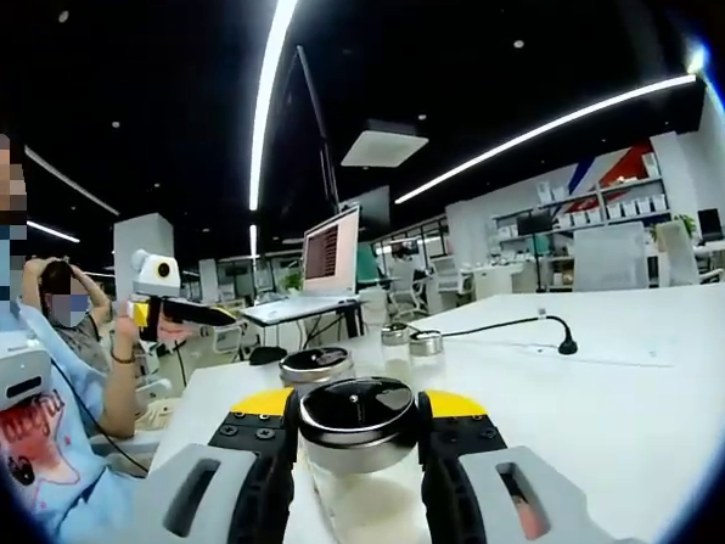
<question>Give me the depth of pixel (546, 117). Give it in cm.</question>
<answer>232.4 centimeters</answer>
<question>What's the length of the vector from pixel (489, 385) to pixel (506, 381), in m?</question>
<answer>0.027 meters</answer>
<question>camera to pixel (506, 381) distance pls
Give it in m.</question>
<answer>0.298 meters</answer>
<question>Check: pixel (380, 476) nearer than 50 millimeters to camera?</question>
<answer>No</answer>
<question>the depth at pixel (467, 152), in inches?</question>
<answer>142.3 inches</answer>
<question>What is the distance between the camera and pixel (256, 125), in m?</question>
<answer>2.080 meters</answer>
